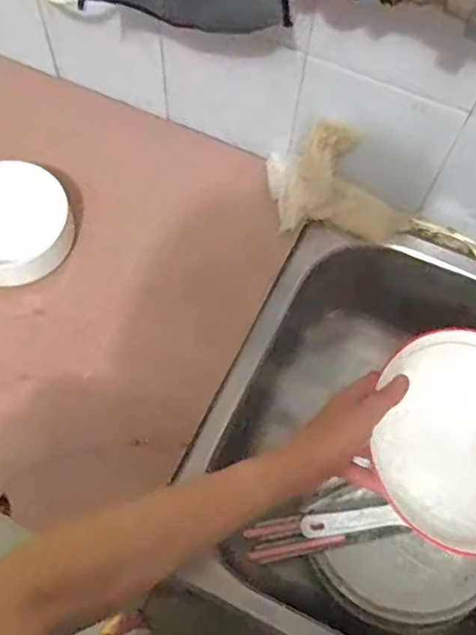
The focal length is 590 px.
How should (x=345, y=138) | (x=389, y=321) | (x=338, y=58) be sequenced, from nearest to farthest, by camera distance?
1. (x=338, y=58)
2. (x=345, y=138)
3. (x=389, y=321)

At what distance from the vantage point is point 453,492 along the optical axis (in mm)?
486

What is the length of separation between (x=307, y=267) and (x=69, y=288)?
9.76 inches

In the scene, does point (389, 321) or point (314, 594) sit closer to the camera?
point (314, 594)

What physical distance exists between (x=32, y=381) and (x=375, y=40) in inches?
16.74

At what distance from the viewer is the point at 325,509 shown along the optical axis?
58.4 centimetres

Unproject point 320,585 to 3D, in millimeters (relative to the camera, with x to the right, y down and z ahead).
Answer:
(83, 273, 583)

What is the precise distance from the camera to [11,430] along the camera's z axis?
21.68 inches

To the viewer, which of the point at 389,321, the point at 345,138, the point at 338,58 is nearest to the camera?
the point at 338,58

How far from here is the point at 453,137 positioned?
1.800 feet

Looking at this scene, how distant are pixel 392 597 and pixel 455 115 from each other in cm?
45.3

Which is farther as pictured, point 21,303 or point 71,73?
point 71,73

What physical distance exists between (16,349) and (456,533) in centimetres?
42.9

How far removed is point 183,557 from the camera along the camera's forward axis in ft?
1.28

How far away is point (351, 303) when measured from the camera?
26.37 inches

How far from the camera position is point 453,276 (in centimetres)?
64.9

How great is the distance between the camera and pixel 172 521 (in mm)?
388

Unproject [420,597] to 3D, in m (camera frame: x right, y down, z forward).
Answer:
(0.179, 0.279, 0.575)

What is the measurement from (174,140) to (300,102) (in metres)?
0.18

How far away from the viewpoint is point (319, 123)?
59.8 cm

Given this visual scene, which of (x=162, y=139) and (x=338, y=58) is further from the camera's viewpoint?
(x=162, y=139)

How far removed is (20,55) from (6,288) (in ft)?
1.02

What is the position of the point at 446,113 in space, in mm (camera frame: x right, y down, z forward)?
(175, -171, 533)
